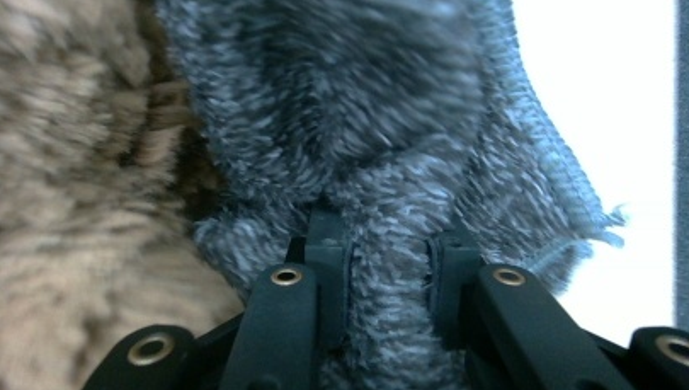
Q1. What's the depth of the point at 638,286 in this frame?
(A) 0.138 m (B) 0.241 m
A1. (A)

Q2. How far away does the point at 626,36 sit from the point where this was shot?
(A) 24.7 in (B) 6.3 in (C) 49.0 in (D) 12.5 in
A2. (B)

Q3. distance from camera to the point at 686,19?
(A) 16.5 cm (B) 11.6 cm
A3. (A)

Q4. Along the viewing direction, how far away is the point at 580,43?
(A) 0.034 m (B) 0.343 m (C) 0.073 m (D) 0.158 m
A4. (D)

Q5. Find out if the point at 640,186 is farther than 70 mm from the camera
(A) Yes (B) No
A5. (A)

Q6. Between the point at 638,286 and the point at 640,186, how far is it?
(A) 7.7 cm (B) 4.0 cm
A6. (B)

